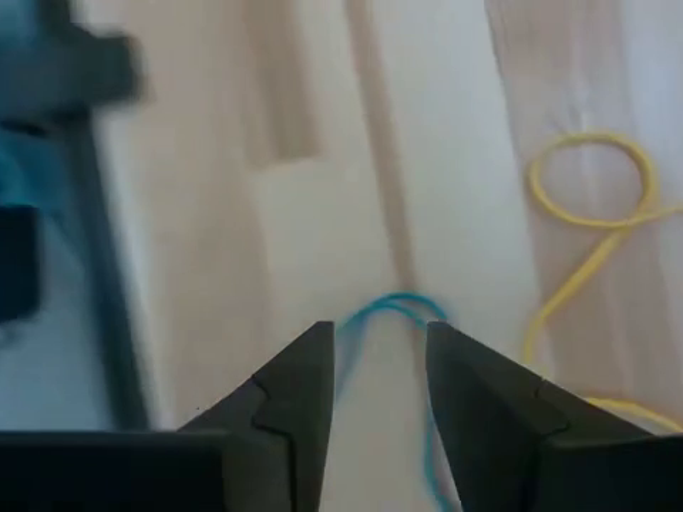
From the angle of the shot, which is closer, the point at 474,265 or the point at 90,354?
the point at 474,265

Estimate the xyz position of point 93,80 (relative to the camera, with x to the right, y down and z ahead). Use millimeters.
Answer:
(-88, -62, 161)

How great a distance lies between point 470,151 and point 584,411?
100 millimetres

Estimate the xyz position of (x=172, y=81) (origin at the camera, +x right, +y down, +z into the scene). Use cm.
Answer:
(-6.0, -6.2, 16.4)

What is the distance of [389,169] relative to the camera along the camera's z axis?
0.15 meters

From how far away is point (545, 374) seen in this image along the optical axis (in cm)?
14.6

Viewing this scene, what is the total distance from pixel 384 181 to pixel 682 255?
0.304ft

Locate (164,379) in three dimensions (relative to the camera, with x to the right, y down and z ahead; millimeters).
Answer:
(-66, 46, 169)

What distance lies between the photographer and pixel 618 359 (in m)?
0.14

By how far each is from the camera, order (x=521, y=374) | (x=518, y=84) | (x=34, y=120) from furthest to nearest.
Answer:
(x=34, y=120)
(x=518, y=84)
(x=521, y=374)

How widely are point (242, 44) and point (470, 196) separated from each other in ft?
0.31

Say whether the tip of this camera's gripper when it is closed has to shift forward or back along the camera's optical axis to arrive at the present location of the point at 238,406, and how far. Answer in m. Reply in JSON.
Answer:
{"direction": "back", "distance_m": 0.044}

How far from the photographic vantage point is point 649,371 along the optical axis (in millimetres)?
141

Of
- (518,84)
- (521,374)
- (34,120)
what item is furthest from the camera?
(34,120)

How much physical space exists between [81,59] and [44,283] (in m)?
0.09

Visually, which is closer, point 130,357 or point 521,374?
point 521,374

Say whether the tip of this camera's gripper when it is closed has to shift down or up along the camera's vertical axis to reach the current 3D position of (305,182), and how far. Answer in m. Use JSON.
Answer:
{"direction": "up", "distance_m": 0.044}

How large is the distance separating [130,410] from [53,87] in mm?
120

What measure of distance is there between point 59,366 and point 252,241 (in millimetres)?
93

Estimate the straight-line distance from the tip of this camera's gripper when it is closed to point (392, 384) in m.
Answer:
0.05

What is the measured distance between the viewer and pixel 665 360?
0.14m

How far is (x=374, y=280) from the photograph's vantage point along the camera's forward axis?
6.08 inches

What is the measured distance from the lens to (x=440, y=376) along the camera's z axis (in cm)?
9.5

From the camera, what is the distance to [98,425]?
176 mm

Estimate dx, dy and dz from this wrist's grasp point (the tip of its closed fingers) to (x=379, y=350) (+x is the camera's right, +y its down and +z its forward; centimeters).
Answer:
(0.3, 1.3, 4.6)

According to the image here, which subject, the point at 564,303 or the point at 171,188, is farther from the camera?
the point at 171,188

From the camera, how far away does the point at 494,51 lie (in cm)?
14.5
